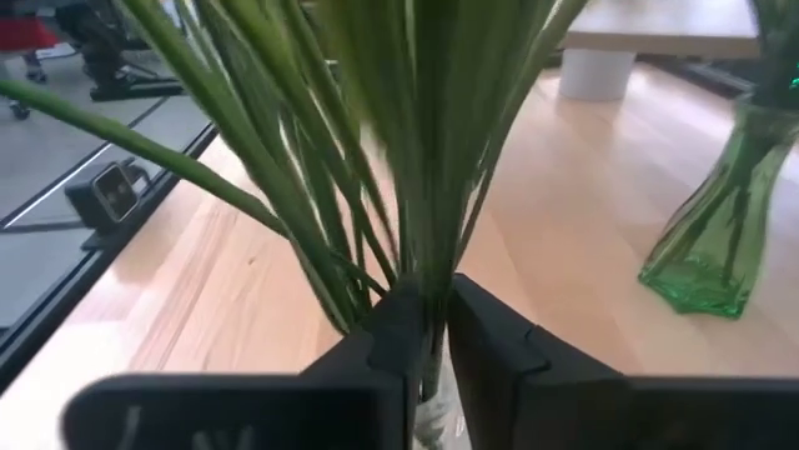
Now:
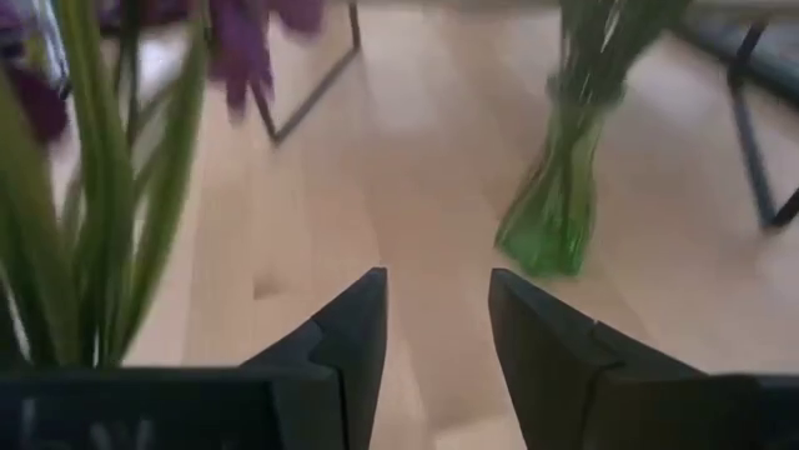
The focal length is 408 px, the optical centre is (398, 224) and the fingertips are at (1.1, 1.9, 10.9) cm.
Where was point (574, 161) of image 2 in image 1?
[754, 181]
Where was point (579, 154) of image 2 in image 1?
[760, 173]
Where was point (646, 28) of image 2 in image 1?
out of view
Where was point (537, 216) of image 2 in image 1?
[693, 245]
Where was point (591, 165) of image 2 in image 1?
[771, 186]
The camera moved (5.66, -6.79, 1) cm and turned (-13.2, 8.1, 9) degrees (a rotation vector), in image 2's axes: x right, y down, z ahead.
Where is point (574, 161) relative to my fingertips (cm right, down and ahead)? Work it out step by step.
Same point in image 1: (754, 181)
Lens distortion: small
With the camera's turn undone = (754, 181) rotated by (13.2, -8.1, -9) degrees = (664, 42)
Parallax in y = 42 - 161 = -119 px
Pixels from centre = 42 - 224 = -182 px
Depth = (focal length * move down - pixels from centre * move ahead) / parallax = (408 * (-6.79) - (-182) * 1) / (-119) = (-2770.32 - (-182)) / (-119) = -2588.32 / (-119) = 21.8 cm
Right of the camera = (x - centre x) * depth / focal length = (574 - 398) * 21.8 / 408 = 9.4 cm
Down from the camera = (y - centre y) * depth / focal length = (161 - 224) * 21.8 / 408 = -3.4 cm
From the fingertips = (right, down, depth) - fingertips = (9.4, -3.4, 21.8) - (1.1, 1.9, 10.9) = (8.3, -5.3, 10.9) cm
Would closing now pinch that exact spot? no
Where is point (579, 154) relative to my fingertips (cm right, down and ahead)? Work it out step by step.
Same point in image 1: (760, 173)
Lens distortion: small
With the camera's turn undone = (760, 173) rotated by (13.2, -8.1, -9) degrees = (670, 33)
Parallax in y = 33 - 154 = -121 px
Pixels from centre = 33 - 224 = -191 px
Depth = (focal length * move down - pixels from centre * move ahead) / parallax = (408 * (-6.79) - (-191) * 1) / (-121) = (-2770.32 - (-191)) / (-121) = -2579.32 / (-121) = 21.3 cm
Right of the camera = (x - centre x) * depth / focal length = (579 - 398) * 21.3 / 408 = 9.4 cm
Down from the camera = (y - centre y) * depth / focal length = (154 - 224) * 21.3 / 408 = -3.7 cm
From the fingertips = (right, down, depth) - fingertips = (9.4, -3.7, 21.3) - (1.1, 1.9, 10.9) = (8.3, -5.6, 10.4) cm
Would closing now pinch that exact spot? no
